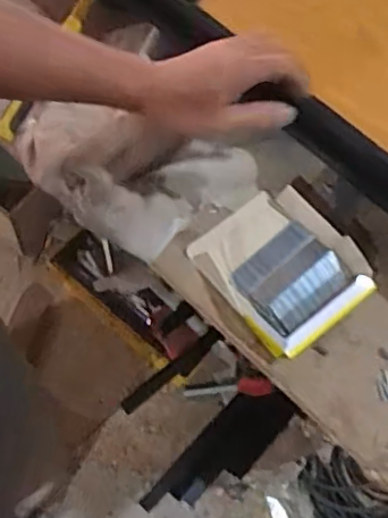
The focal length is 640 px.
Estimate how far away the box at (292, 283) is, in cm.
68.4
